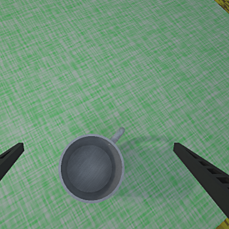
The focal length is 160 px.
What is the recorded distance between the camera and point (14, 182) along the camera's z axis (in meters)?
0.25

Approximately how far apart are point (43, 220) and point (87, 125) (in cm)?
16.7

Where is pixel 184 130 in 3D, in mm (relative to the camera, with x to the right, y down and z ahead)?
(133, 31, 335)

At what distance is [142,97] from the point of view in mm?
343

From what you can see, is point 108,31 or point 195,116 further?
point 108,31

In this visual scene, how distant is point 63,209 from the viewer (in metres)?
0.25

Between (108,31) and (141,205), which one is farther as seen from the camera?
(108,31)

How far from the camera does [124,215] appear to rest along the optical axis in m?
0.27

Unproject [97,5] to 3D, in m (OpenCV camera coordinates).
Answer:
(-0.045, -0.274, 0.408)

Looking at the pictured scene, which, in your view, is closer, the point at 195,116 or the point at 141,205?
the point at 141,205

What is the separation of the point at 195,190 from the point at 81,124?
0.23 meters

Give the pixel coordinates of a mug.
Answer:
(92, 167)

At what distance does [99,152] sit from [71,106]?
102 mm

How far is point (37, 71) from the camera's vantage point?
321mm

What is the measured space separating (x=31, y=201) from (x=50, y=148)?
0.09 m

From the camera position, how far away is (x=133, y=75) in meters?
0.36

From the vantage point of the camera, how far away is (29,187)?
0.25 metres

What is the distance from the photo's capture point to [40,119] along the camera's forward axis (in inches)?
11.45
